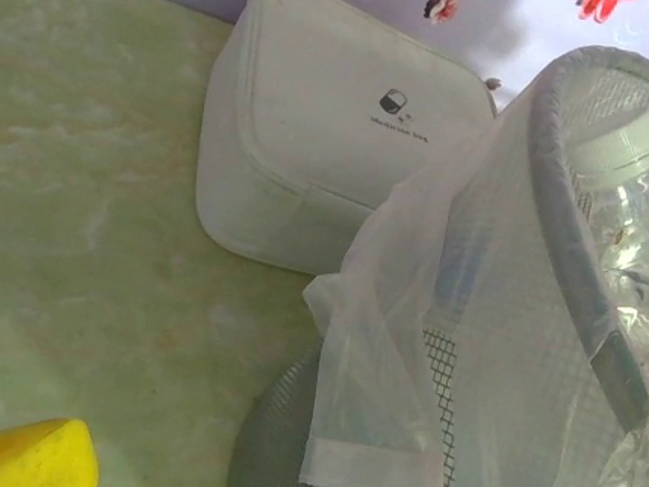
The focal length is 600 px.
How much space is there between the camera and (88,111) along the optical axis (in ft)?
1.441

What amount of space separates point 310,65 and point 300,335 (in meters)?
0.199

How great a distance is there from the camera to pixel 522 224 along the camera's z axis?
156 millimetres

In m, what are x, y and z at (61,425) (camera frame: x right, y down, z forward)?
(-0.040, 0.027, 0.094)

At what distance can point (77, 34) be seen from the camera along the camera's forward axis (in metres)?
0.472

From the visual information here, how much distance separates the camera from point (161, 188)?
0.436 meters

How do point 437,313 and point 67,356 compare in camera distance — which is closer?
point 437,313

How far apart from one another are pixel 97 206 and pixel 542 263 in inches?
13.02

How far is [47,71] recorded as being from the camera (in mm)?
439

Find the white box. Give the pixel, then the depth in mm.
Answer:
(332,138), 416 mm

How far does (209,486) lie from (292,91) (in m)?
0.259

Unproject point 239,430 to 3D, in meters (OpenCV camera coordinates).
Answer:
(-0.051, 0.115, 0.374)

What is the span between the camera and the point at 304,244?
0.427m

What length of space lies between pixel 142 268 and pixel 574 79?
11.50 inches

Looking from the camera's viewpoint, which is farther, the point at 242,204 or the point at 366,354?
the point at 242,204

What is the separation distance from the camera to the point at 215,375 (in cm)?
38.5

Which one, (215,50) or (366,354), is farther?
(215,50)

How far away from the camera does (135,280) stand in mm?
391
